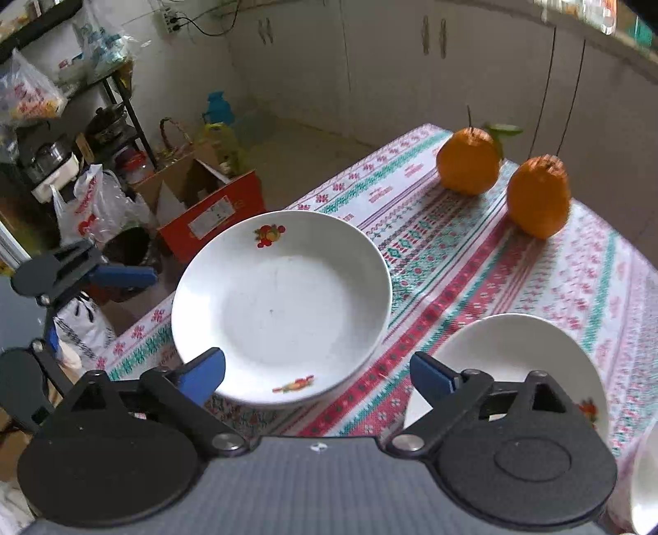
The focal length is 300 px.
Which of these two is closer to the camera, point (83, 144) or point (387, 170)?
point (387, 170)

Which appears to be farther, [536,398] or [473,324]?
[473,324]

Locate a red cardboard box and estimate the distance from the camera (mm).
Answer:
(210,206), 761 mm

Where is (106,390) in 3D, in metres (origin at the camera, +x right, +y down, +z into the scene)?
(-0.062, 0.032, 0.070)

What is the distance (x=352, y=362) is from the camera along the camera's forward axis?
0.21m

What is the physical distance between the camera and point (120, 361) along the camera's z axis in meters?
0.26

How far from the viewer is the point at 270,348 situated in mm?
248

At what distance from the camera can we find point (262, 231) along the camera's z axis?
294mm

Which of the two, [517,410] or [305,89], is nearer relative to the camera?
[517,410]

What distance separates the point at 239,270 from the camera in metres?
0.28

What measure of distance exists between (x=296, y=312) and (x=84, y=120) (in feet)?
5.08

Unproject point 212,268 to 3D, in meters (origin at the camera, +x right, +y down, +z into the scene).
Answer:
(-0.099, -0.013, 0.276)

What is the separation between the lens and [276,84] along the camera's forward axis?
4.331 feet

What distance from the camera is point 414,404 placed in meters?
0.18

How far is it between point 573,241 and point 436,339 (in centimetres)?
24.0

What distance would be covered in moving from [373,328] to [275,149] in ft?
4.90

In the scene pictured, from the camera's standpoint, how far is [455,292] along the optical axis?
0.26m

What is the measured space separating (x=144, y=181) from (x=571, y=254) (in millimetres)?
1117
